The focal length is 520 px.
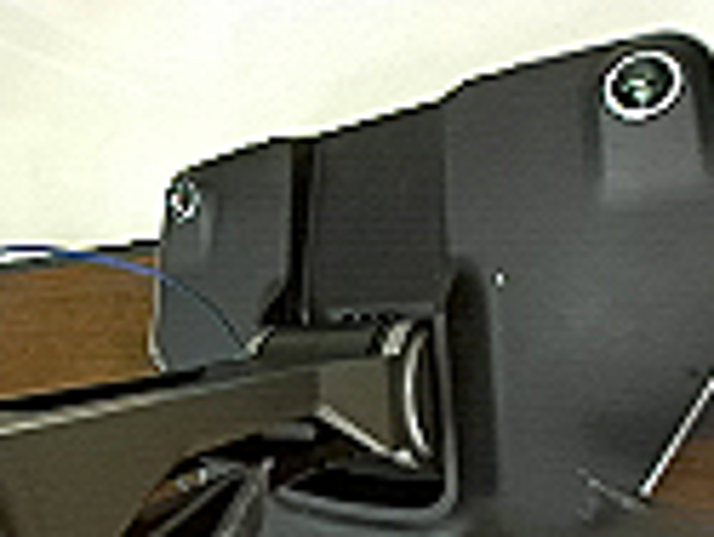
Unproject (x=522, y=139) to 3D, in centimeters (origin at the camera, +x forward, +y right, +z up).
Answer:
(46.8, 14.9, 11.6)

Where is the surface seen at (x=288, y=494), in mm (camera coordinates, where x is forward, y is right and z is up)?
(501, -67, -220)

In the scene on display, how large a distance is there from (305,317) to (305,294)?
27mm

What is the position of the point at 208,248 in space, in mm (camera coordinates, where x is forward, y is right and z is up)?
(660, -191, 26)

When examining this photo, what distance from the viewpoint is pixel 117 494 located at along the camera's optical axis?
19.5 cm

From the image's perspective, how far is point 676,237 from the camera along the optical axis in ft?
1.32

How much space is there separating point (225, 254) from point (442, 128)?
306 mm

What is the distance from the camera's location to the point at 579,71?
0.45 m

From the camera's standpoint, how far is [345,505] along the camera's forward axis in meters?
0.47

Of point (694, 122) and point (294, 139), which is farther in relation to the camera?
point (294, 139)

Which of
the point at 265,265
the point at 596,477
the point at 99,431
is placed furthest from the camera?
the point at 265,265

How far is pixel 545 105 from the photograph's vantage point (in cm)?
46.2

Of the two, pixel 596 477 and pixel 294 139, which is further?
pixel 294 139

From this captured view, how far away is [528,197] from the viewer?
45.9cm

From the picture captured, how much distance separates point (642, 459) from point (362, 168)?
39.8cm

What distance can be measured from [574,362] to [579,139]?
0.620 feet

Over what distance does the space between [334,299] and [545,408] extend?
0.827 feet

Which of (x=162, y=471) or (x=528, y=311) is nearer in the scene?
(x=162, y=471)

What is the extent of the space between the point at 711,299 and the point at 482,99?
255mm

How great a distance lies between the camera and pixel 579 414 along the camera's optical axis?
414mm

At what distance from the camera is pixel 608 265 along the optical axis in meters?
0.42

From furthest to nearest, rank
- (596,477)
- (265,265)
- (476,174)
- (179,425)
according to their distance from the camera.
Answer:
1. (265,265)
2. (476,174)
3. (596,477)
4. (179,425)

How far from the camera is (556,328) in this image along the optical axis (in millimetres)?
432
